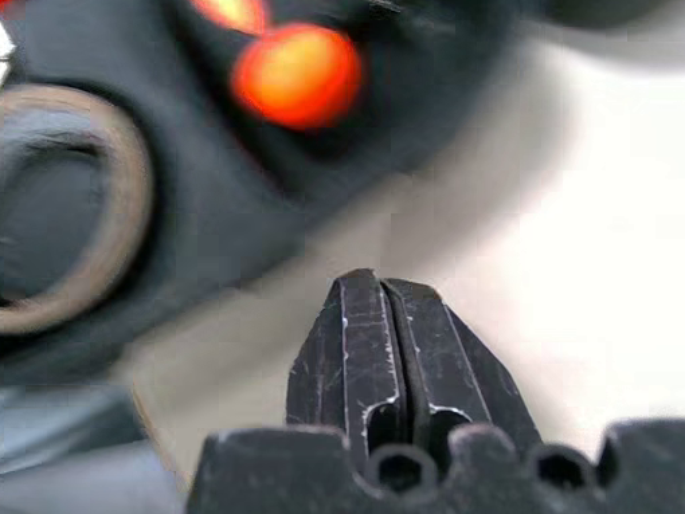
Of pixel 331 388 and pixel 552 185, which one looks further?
pixel 552 185

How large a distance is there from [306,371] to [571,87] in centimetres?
9.9

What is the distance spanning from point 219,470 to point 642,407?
0.094 m

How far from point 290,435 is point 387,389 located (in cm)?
1.5

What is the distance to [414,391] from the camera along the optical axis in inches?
2.55

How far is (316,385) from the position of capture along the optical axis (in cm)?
6.6

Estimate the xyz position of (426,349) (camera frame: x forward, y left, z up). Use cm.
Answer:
(7.0, -1.1, -1.2)

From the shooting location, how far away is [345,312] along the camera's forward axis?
0.251 feet

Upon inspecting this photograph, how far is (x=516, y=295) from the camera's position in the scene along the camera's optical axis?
114 millimetres

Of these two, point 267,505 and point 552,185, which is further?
point 552,185

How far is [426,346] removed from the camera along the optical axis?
7.0cm

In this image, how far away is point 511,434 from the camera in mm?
58

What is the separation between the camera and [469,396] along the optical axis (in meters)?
0.063

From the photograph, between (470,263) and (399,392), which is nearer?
(399,392)

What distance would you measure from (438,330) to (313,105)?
0.065m

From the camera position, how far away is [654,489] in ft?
0.155

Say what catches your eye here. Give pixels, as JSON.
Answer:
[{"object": "grey tape roll", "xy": [126, 212]}]

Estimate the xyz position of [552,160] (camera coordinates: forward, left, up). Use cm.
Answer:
(12.2, -4.8, 2.2)
